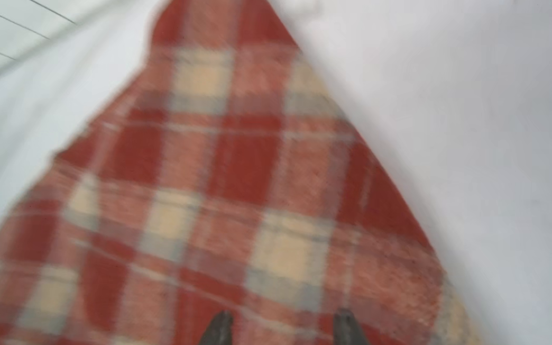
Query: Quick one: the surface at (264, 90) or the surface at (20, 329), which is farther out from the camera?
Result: the surface at (20, 329)
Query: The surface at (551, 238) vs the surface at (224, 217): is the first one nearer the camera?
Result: Yes.
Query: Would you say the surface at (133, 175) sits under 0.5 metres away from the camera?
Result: Yes.
